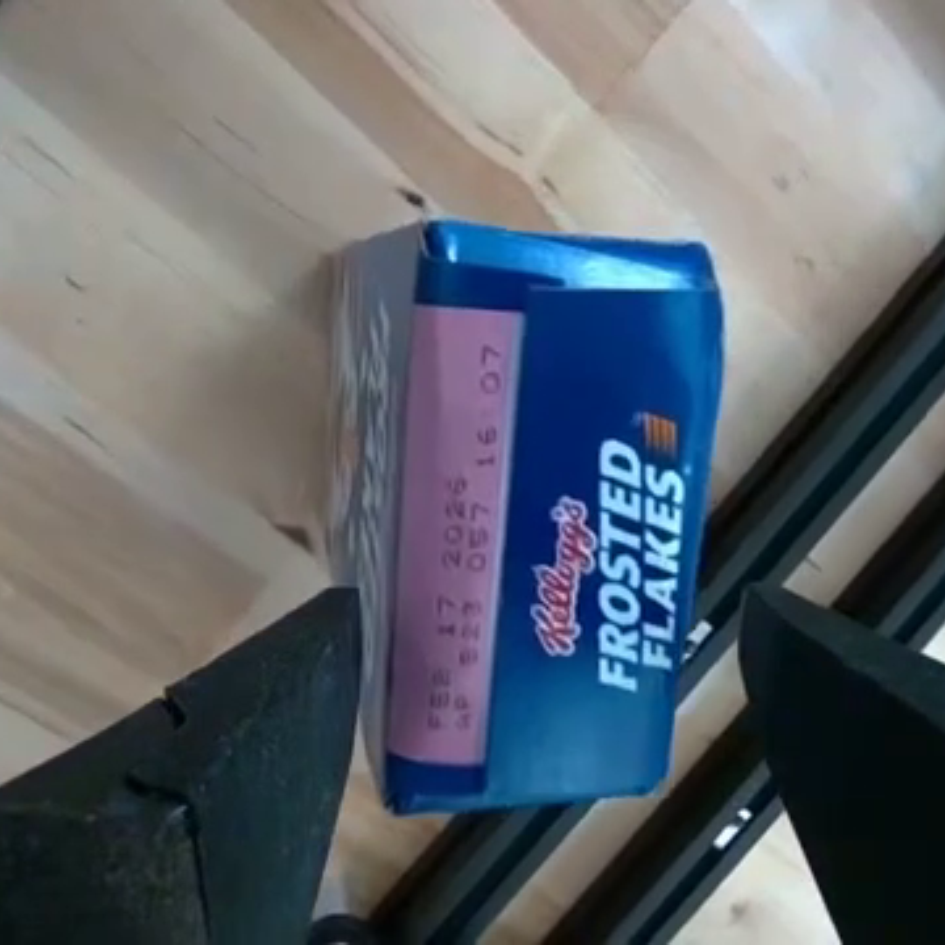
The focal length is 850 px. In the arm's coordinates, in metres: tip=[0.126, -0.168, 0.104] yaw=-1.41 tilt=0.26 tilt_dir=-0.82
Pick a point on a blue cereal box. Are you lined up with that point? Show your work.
Blue cereal box: at (544, 513)
Spot straight below the gripper: (563, 616)
Gap right in the picture ≈ -0.005 m
Gap up in the picture ≈ 0.016 m
Picture right, in the arm's axes = (cos(yaw), sin(yaw)) = (cos(-1.41), sin(-1.41)) = (0.160, -0.987)
Picture up, in the arm's axes = (-sin(yaw), cos(yaw)) = (0.987, 0.160)
Move = gap right * picture right + gap up * picture up = -0.005 * (0.160, -0.987) + 0.016 * (0.987, 0.160) = (0.015, 0.007) m
Target = tip + move = (0.126, -0.168) + (0.015, 0.007) = (0.141, -0.161) m
Length of the move = sqrt(0.015^2 + 0.007^2) = 0.017 m
Lined up (within 0.02 m)? 0.017 < 0.02, so yes
